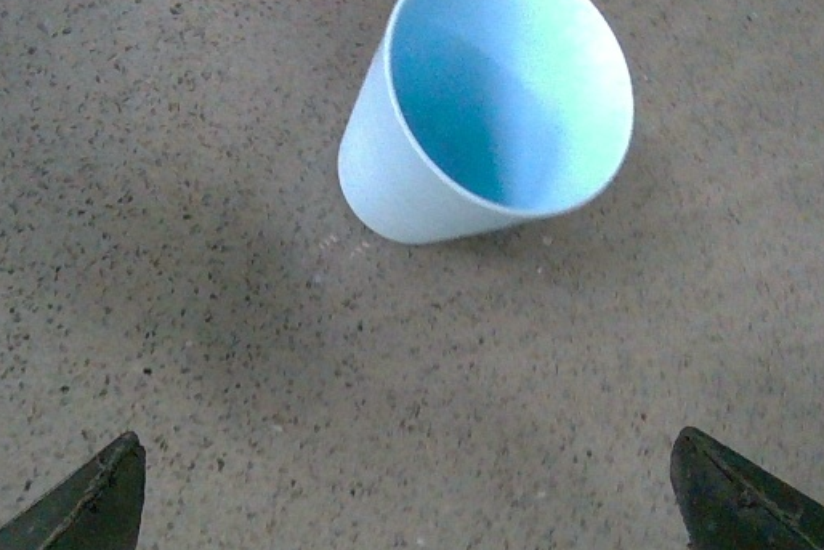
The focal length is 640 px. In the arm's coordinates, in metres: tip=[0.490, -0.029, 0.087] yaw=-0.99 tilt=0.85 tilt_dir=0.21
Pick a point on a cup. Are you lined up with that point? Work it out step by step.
Cup: pixel (533, 151)
Spot straight below the gripper: (231, 456)
Gap right in the picture ≈ 0.080 m
Gap up in the picture ≈ 0.098 m
Picture right, in the arm's axes = (cos(yaw), sin(yaw)) = (cos(-0.99), sin(-0.99)) = (0.549, -0.836)
Picture up, in the arm's axes = (-sin(yaw), cos(yaw)) = (0.836, 0.549)
Move = gap right × picture right + gap up × picture up = 0.080 × (0.549, -0.836) + 0.098 × (0.836, 0.549) = (0.126, -0.013) m
Goal = tip + move = (0.490, -0.029) + (0.126, -0.013) = (0.616, -0.042) m
Distance to move = √(0.126² + (-0.013)²) = 0.127 m
Lined up (within 0.02 m)? 0.127 ≥ 0.02, so no
